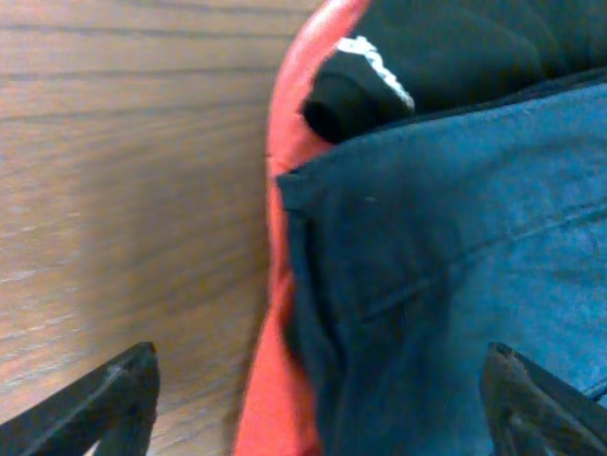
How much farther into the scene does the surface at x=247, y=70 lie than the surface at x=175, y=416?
3.2 cm.
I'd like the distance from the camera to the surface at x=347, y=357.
12.9 cm.
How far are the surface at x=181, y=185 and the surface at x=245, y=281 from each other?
4.3 cm.
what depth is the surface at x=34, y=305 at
13.5 cm.
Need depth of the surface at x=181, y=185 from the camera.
15.4 cm.
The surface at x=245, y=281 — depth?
15.3 cm.
